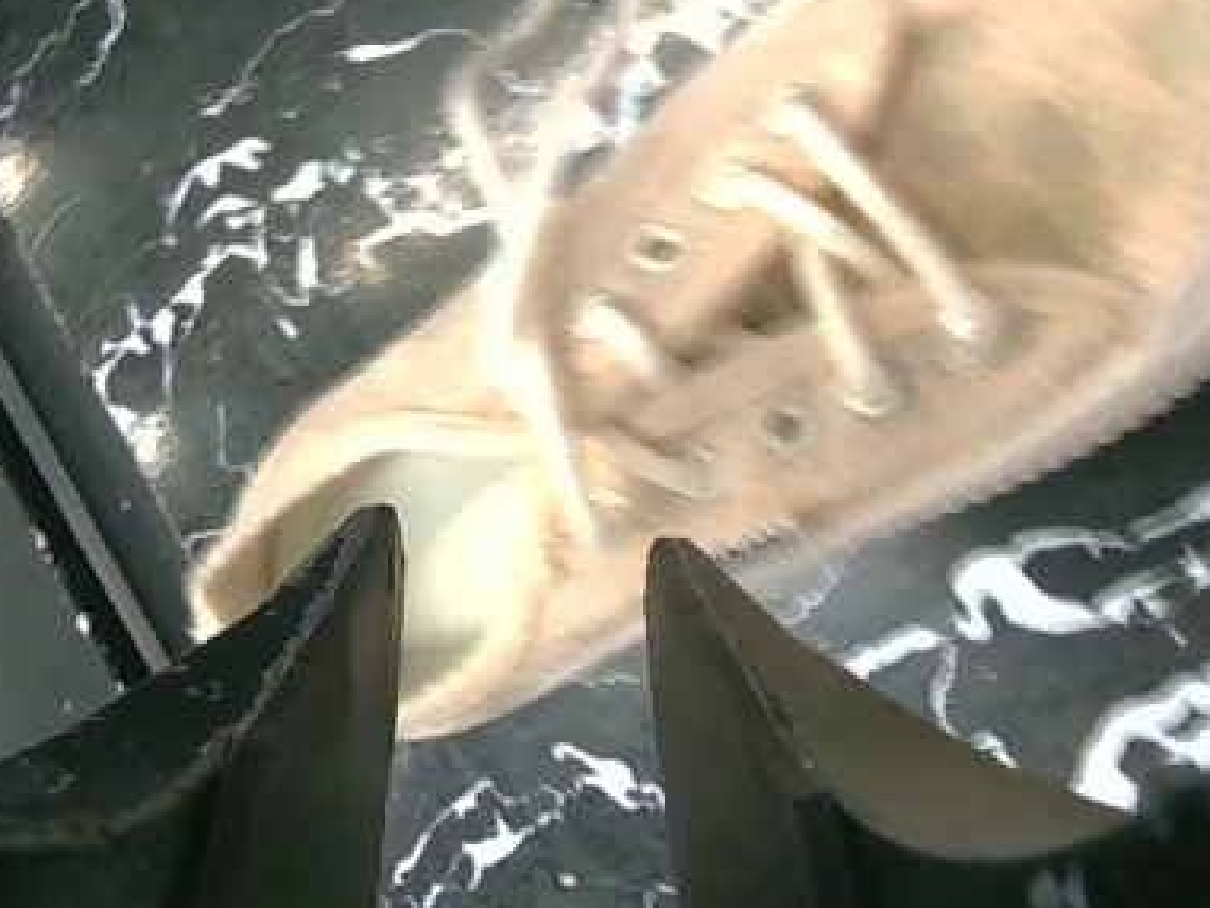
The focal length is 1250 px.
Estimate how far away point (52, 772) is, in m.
0.08
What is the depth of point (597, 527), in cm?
20.4
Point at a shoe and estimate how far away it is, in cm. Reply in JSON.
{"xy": [1090, 97], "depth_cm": 19.8}
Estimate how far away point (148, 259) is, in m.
0.33
